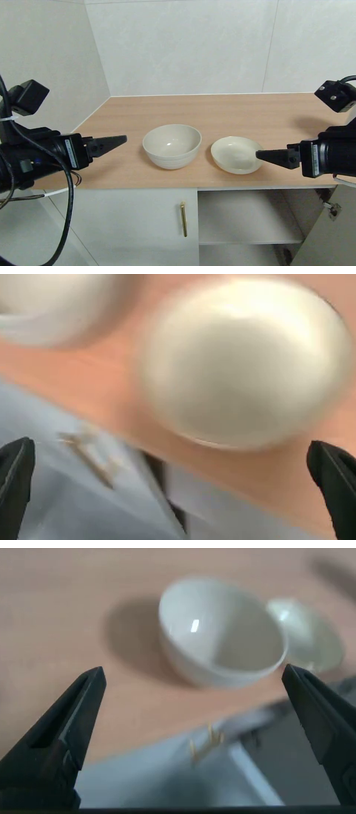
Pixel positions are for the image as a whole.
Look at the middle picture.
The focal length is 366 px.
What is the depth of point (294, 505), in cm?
22.2
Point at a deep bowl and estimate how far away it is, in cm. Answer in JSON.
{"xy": [39, 292], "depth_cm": 33.5}
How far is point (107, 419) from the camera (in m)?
0.278
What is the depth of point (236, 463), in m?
0.242
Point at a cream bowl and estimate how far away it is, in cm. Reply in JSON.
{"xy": [248, 358], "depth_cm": 27.5}
